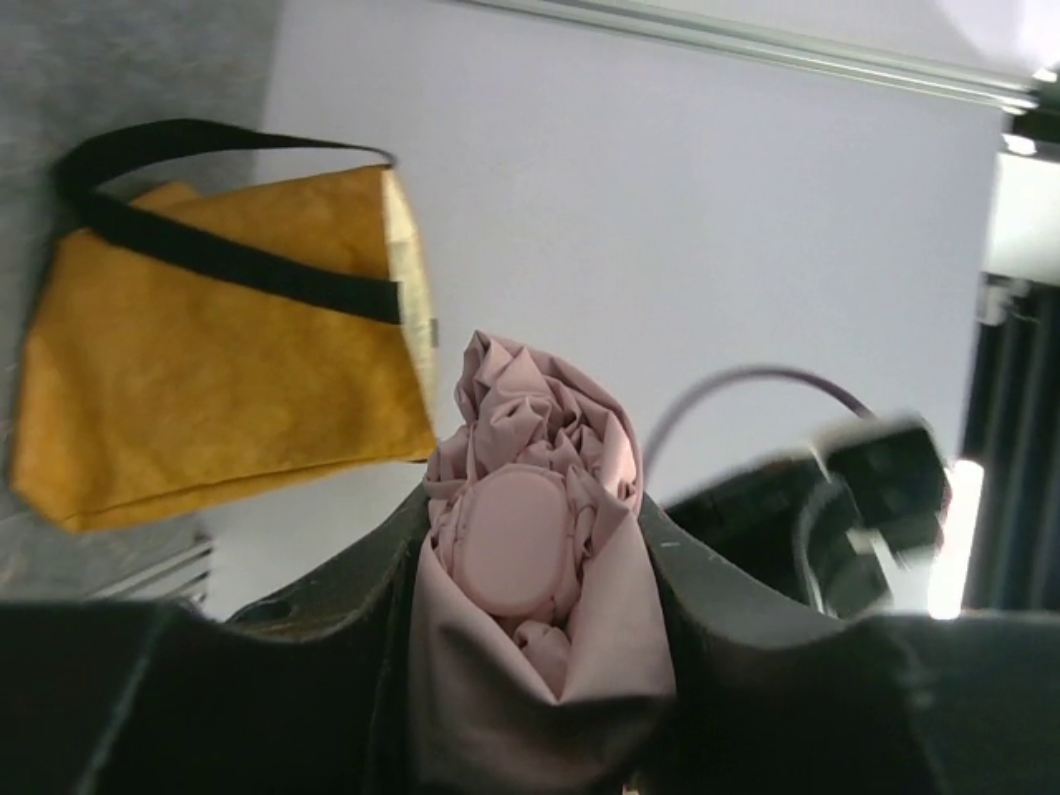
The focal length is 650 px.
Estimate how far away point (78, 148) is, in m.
0.47
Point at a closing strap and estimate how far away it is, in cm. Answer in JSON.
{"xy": [108, 156], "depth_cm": 48.2}
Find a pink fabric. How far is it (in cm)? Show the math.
Position in the image: (542, 671)
Edges: (419, 563), (650, 563)
Span in pixels = 650 − 419 = 231 px
True span ≈ 3.3 cm
Distance = focal length × true span / span in pixels = 650 × 3.3 / 231 = 9.3 cm
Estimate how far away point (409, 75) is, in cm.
81.1
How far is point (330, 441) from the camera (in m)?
0.50
